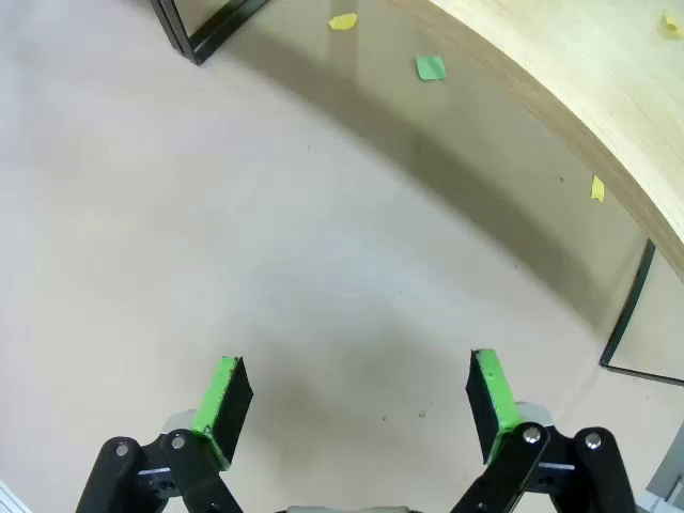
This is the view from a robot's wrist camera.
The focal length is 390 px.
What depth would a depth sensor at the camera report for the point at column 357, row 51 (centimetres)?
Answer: 25.4 centimeters
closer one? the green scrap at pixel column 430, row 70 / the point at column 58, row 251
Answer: The point at column 58, row 251
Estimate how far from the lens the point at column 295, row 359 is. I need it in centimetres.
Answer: 23.8 centimeters
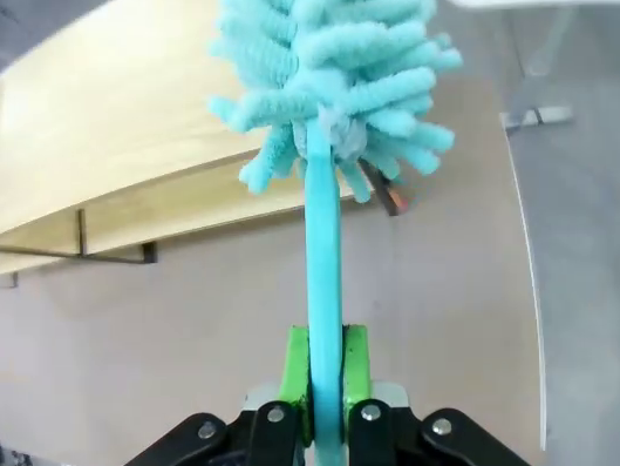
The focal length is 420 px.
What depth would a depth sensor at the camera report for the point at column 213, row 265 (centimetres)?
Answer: 64.7 centimeters
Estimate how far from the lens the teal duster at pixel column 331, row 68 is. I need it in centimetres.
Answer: 11.4 centimeters
